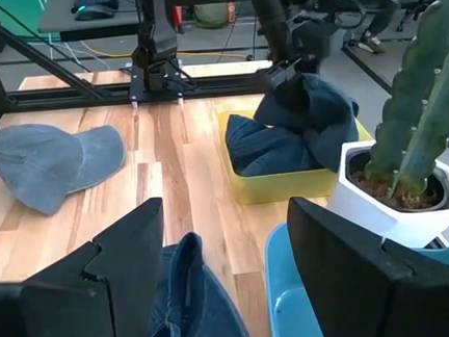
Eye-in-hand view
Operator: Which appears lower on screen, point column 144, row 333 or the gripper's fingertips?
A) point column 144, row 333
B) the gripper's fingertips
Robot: A
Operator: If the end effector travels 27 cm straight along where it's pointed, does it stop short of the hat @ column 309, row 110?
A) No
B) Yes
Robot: B
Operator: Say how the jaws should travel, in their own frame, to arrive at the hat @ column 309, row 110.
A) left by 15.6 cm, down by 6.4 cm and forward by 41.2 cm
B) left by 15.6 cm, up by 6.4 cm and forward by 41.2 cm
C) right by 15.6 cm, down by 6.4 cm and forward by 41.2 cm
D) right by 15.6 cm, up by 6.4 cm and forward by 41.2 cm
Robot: C
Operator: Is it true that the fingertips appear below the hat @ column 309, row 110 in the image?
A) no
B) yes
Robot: B
